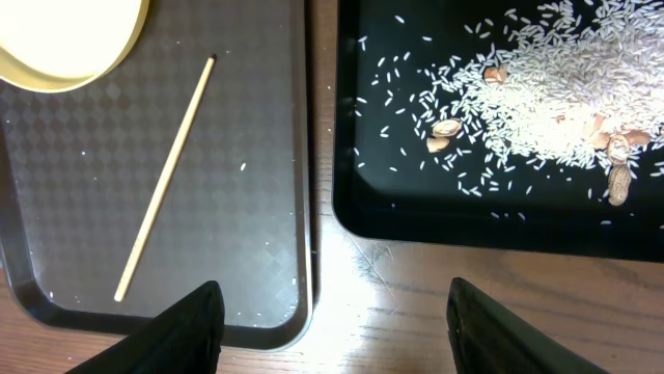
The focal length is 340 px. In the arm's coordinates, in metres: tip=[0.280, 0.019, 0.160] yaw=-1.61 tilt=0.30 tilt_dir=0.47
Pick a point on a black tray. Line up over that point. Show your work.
Black tray: at (402, 206)
Going straight down, the gripper lands at: (363, 194)
Error right in the image ≈ 0.029 m
Error up in the image ≈ -0.008 m
Image right, in the arm's axes = (cos(yaw), sin(yaw)) = (cos(-1.61), sin(-1.61)) = (-0.039, -0.999)
Image up, in the arm's axes = (-sin(yaw), cos(yaw)) = (0.999, -0.039)
Move = error right × image right + error up × image up = 0.029 × (-0.039, -0.999) + (-0.008) × (0.999, -0.039) = (-0.009, -0.029) m
Target = tip + move = (0.280, 0.019) + (-0.009, -0.029) = (0.271, -0.010) m
Distance to move = √((-0.009)² + (-0.029)²) = 0.030 m
Lined up already (within 0.02 m)? 0.030 ≥ 0.02, so no
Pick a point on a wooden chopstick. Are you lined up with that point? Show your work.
Wooden chopstick: at (181, 138)
Going straight down, the gripper lands at: (363, 194)
Error right in the image ≈ -0.150 m
Error up in the image ≈ 0.041 m
Image right, in the arm's axes = (cos(yaw), sin(yaw)) = (cos(-1.61), sin(-1.61)) = (-0.039, -0.999)
Image up, in the arm's axes = (-sin(yaw), cos(yaw)) = (0.999, -0.039)
Move = error right × image right + error up × image up = -0.150 × (-0.039, -0.999) + 0.041 × (0.999, -0.039) = (0.047, 0.148) m
Target = tip + move = (0.280, 0.019) + (0.047, 0.148) = (0.327, 0.167) m
Distance to move = √(0.047² + 0.148²) = 0.155 m
Lined up (within 0.02 m)? 0.155 ≥ 0.02, so no
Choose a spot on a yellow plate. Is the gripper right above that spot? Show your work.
Yellow plate: at (67, 37)
Going straight down, the gripper lands at: (363, 194)
Error right in the image ≈ -0.242 m
Error up in the image ≈ 0.123 m
Image right, in the arm's axes = (cos(yaw), sin(yaw)) = (cos(-1.61), sin(-1.61)) = (-0.039, -0.999)
Image up, in the arm's axes = (-sin(yaw), cos(yaw)) = (0.999, -0.039)
Move = error right × image right + error up × image up = -0.242 × (-0.039, -0.999) + 0.123 × (0.999, -0.039) = (0.132, 0.237) m
Target = tip + move = (0.280, 0.019) + (0.132, 0.237) = (0.412, 0.256) m
Distance to move = √(0.132² + 0.237²) = 0.271 m
Lined up (within 0.02 m)? 0.271 ≥ 0.02, so no
